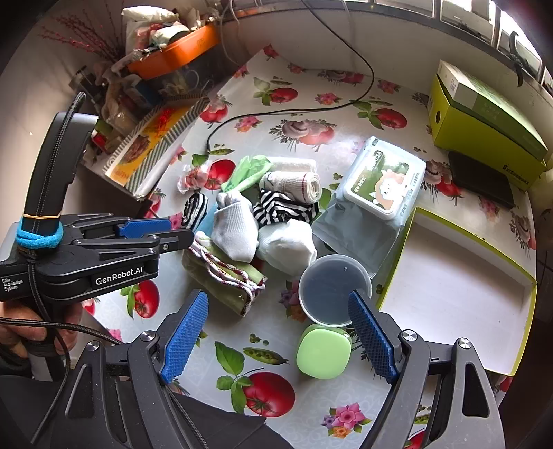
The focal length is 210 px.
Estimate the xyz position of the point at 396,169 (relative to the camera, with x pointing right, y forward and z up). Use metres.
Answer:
(0.144, 0.216, 0.077)

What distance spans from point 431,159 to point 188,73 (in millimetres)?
636

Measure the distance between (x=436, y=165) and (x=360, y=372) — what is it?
0.34 metres

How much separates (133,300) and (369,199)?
0.40m

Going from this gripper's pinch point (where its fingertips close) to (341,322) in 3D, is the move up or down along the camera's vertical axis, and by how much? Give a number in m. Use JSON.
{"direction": "down", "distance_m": 0.045}

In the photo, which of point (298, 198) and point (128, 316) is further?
point (128, 316)

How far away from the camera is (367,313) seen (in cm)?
9.5

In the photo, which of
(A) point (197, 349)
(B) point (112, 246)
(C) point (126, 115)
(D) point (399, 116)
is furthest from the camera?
(C) point (126, 115)

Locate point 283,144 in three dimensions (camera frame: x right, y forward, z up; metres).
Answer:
(0.013, 0.354, 0.161)

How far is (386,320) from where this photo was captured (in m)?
0.09

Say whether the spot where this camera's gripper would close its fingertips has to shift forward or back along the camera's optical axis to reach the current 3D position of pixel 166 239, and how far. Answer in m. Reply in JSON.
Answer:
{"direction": "forward", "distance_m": 0.030}

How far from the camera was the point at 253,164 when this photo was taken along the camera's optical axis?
311 millimetres

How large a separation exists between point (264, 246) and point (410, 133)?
343 mm

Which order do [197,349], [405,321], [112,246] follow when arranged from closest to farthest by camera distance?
[112,246], [405,321], [197,349]

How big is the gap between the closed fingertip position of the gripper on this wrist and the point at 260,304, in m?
0.14

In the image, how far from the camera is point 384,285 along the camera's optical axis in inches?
8.90

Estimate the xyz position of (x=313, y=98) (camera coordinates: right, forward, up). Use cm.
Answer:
(8.3, 39.6, 30.0)

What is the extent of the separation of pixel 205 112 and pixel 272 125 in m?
0.16

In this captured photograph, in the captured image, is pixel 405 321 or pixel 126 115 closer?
pixel 405 321

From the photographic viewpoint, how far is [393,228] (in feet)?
0.65

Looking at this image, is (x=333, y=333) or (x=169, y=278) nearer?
(x=333, y=333)

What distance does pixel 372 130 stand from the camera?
12.92 inches

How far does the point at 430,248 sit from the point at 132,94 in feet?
2.92

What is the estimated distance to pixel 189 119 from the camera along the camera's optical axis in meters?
0.46

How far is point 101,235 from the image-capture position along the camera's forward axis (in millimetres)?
146

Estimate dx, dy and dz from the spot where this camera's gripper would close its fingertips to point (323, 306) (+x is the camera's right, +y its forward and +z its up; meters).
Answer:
(0.044, 0.061, -0.032)

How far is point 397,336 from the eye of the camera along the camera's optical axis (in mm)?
73
